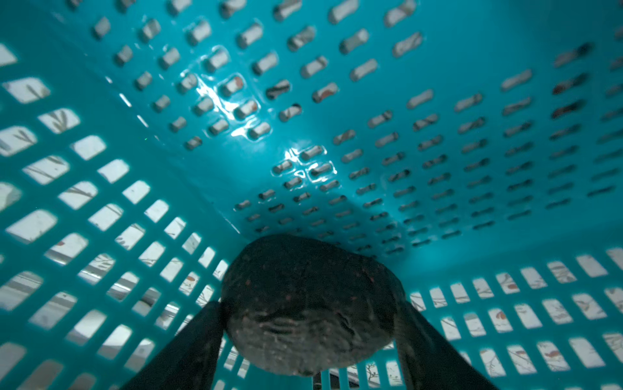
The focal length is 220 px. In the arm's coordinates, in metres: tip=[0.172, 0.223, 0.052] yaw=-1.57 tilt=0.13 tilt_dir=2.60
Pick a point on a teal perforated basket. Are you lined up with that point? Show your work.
Teal perforated basket: at (409, 132)
Going straight down, the gripper lands at: (309, 316)
Error right in the picture ≈ 0.038 m
Error up in the picture ≈ 0.065 m
Picture right, in the arm's axes = (cos(yaw), sin(yaw)) = (cos(-1.57), sin(-1.57)) = (0.001, -1.000)
Picture up, in the arm's axes = (-sin(yaw), cos(yaw)) = (1.000, 0.001)
Move = error right × picture right + error up × picture up = 0.038 × (0.001, -1.000) + 0.065 × (1.000, 0.001) = (0.065, -0.038) m
Goal = tip + move = (0.172, 0.223) + (0.065, -0.038) = (0.237, 0.185) m
Length of the move = √(0.065² + (-0.038)²) = 0.075 m
Lined up (within 0.02 m)? 0.075 ≥ 0.02, so no
